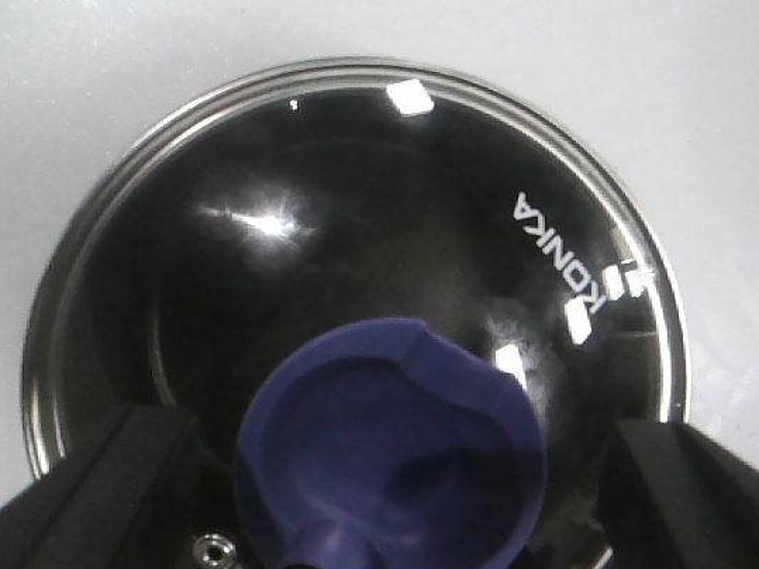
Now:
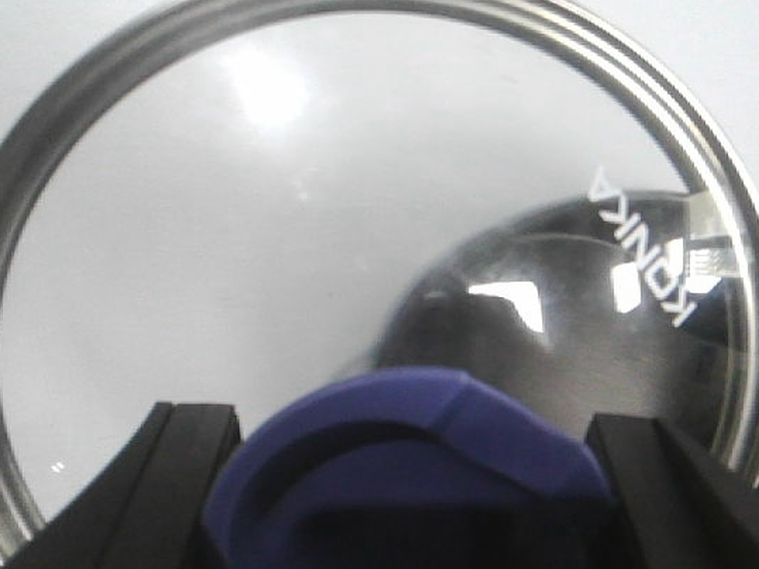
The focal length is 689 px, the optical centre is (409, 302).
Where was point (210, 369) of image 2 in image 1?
out of view
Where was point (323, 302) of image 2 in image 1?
hidden
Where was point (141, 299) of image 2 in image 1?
out of view
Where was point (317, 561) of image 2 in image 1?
moved
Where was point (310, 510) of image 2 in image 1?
moved
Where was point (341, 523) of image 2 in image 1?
moved
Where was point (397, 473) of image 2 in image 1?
moved
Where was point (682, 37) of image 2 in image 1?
out of view
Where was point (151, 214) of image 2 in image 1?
out of view
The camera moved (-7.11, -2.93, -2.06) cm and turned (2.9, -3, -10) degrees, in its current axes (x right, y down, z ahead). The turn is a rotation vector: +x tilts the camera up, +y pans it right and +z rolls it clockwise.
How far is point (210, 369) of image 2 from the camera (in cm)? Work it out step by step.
In image 1: out of view, so can't triangulate
Depth: about 28.4 cm
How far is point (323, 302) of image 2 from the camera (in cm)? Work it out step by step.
In image 1: hidden, so can't triangulate
Depth: about 28.4 cm
